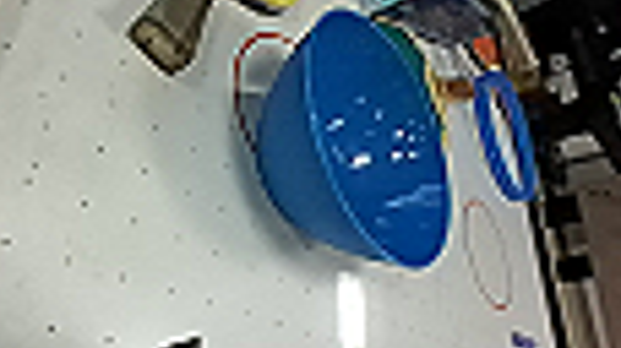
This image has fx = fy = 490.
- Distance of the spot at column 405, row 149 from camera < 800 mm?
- Yes.
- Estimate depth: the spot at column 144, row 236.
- The spot at column 144, row 236 sits about 230 mm away.
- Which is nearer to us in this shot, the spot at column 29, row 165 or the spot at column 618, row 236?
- The closer one is the spot at column 29, row 165.
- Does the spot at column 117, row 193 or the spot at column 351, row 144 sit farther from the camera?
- the spot at column 351, row 144
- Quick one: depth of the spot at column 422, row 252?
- I'd estimate 314 mm.
